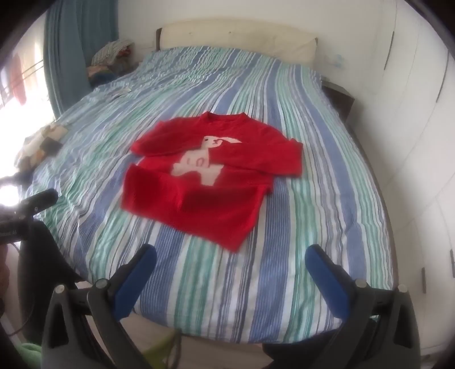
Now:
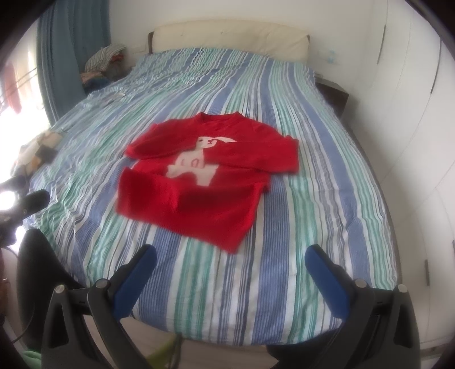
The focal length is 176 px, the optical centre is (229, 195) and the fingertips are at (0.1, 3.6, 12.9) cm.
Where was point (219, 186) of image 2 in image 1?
[223, 187]
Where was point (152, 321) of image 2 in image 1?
[153, 316]
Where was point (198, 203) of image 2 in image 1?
[202, 203]
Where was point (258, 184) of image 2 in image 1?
[261, 186]
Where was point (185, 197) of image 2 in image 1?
[189, 196]
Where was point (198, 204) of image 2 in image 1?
[202, 203]
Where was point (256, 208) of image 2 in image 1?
[258, 209]
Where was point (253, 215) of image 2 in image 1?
[255, 216]
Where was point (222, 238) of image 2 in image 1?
[225, 238]
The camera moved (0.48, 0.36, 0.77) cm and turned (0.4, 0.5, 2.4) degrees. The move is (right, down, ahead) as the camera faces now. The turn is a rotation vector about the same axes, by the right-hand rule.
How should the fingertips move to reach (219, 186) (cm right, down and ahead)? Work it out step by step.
Same point in image 1: (223, 187)
Lens distortion: small
With the camera's turn undone = (223, 187) rotated by (-0.4, -0.5, -2.4) degrees = (221, 189)
Disparity in y = 189 - 186 = 3 px, too small to triangulate
Depth by eye ≈ 34.2 cm
Right of the camera ≈ -1.8 cm
Down from the camera ≈ -1.7 cm
Offset = (right, down, depth) - fingertips = (-1.8, -1.7, 34.2) - (0.1, 3.6, 12.9) = (-1.9, -5.3, 21.3) cm
Between the fingers? no
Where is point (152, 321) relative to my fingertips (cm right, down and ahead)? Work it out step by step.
Same point in image 1: (153, 316)
Lens distortion: too large to triangulate
Depth by eye ≈ 21.6 cm
Right of the camera ≈ -12.9 cm
Down from the camera ≈ 21.1 cm
Offset = (right, down, depth) - fingertips = (-12.9, 21.1, 21.6) - (0.1, 3.6, 12.9) = (-13.0, 17.5, 8.7) cm
Between the fingers? no
